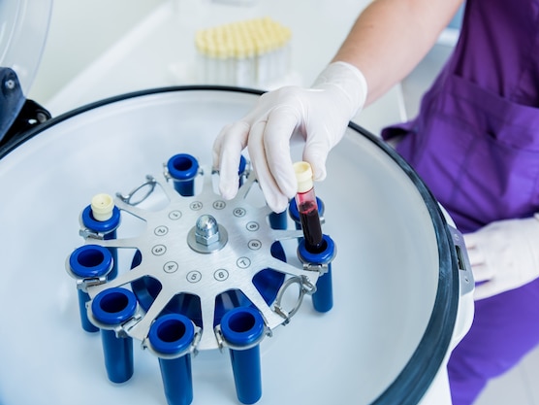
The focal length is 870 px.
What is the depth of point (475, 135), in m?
1.106
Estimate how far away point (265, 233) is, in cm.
81.5
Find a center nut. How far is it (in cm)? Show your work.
Position in the image: (206, 235)
Edge pixels: (187, 241), (226, 230)
Size in pixels = √((226 - 187)² + (241 - 230)²) = 41 px
Actual size ≈ 3.6 cm
Depth = focal length × actual size / size in pixels = 870 × 3.6 / 41 = 76.4 cm
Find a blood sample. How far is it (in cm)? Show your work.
Position in the image: (307, 207)
Edge pixels: (301, 162), (315, 251)
Size in pixels = √((315 - 301)² + (251 - 162)²) = 90 px
Actual size ≈ 8.0 cm
Depth = focal length × actual size / size in pixels = 870 × 8.0 / 90 = 77.3 cm
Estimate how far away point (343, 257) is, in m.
0.875
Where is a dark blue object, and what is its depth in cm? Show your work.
Position in the image: (113, 344)
Edge pixels: (111, 287), (119, 383)
Size in pixels = √((119 - 111)² + (383 - 287)²) = 96 px
Actual size ≈ 7.9 cm
Depth = focal length × actual size / size in pixels = 870 × 7.9 / 96 = 71.6 cm
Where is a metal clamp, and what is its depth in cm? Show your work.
Position in the image: (179, 354)
Edge pixels: (142, 348), (199, 341)
Size in pixels = √((199 - 142)² + (348 - 341)²) = 57 px
Actual size ≈ 4.5 cm
Depth = focal length × actual size / size in pixels = 870 × 4.5 / 57 = 68.7 cm
